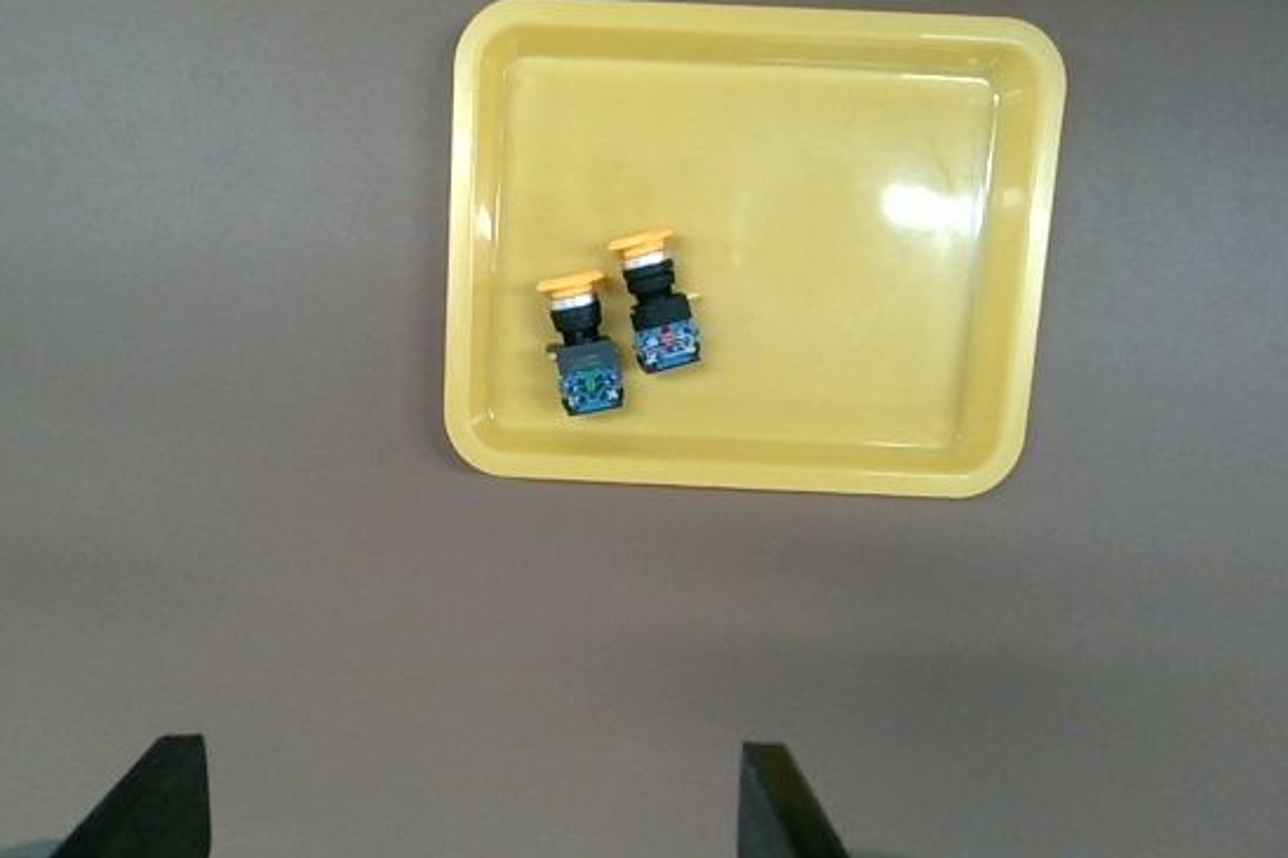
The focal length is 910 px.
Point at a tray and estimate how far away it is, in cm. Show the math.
Pixel: (866, 334)
Endpoints: (450, 234), (1044, 261)
Span in pixels = √((1044 - 450)² + (261 - 234)²) = 595 px
Real span ≈ 33.4 cm
Distance = focal length · real span / span in pixels = 910 · 33.4 / 595 = 51.1 cm
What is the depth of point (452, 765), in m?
0.586
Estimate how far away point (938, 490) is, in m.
0.526
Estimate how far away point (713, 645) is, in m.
0.568
